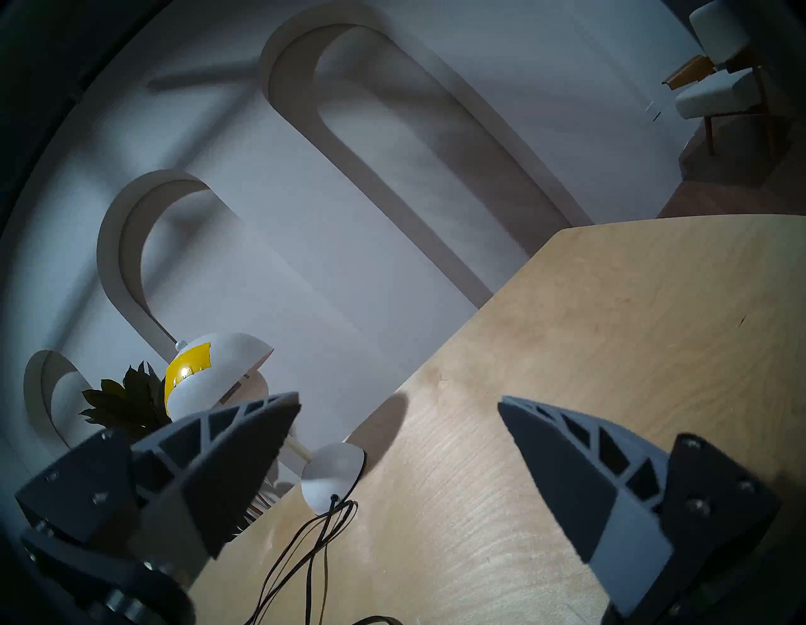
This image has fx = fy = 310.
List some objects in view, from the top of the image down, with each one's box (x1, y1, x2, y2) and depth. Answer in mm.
- white table lamp: [165, 333, 366, 514]; 364 mm
- green potted plant: [81, 361, 171, 442]; 1207 mm
- black cable: [244, 495, 401, 625]; 385 mm

